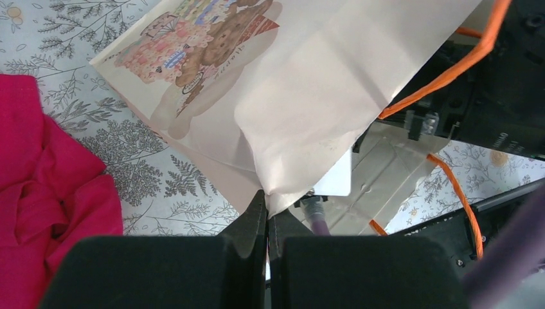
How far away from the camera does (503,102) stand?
13.1 centimetres

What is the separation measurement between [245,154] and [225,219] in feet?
0.82

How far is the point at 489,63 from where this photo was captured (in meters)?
0.12

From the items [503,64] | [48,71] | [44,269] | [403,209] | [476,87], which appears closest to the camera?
[503,64]

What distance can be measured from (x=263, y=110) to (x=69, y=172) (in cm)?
28.7

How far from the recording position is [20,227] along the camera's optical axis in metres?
0.27

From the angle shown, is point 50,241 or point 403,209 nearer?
point 50,241

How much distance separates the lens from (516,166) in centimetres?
48.5

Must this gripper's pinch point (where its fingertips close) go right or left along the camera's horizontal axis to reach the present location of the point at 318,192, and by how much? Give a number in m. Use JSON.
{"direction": "right", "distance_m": 0.027}

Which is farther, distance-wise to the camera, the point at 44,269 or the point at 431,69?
the point at 44,269

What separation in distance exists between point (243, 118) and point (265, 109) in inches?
0.44

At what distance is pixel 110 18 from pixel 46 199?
220 millimetres

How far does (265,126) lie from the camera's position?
134 mm

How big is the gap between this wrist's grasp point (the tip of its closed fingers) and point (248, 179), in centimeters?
1.6

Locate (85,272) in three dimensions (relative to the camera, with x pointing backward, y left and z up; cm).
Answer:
(-3.1, 2.2, -1.3)

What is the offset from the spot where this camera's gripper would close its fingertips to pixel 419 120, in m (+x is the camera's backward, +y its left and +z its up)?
(-0.017, -0.091, 0.041)

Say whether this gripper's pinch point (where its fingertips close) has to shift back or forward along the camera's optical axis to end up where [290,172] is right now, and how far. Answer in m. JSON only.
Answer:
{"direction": "back", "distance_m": 0.021}

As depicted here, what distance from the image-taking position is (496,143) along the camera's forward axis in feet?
0.51

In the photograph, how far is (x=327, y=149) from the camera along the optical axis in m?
0.13

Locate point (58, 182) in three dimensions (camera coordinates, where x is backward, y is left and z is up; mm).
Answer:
(-305, 240, -28)

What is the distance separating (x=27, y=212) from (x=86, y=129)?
4.14 inches

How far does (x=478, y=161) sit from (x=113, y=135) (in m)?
0.56

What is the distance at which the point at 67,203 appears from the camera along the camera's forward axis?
309 millimetres

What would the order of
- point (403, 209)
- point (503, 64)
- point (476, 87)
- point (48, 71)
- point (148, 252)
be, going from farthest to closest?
1. point (403, 209)
2. point (48, 71)
3. point (476, 87)
4. point (503, 64)
5. point (148, 252)

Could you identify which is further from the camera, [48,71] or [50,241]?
[48,71]

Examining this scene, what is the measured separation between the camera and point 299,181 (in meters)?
0.13

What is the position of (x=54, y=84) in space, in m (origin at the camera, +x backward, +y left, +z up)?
(-0.319, 0.256, 0.085)
